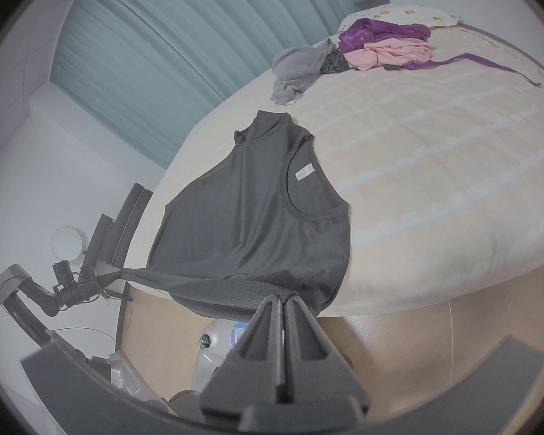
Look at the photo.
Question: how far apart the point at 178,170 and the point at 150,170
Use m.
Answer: Roughly 1.990 m.

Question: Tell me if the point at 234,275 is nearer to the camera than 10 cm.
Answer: no

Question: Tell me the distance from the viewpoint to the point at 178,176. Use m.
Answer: 0.741 m, roughly.

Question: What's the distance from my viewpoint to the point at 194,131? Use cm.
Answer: The camera is 118.7 cm from the point at 194,131.

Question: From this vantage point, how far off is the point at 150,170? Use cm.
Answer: 215.2 cm from the camera.

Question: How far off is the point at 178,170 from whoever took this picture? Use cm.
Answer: Roughly 80.9 cm.

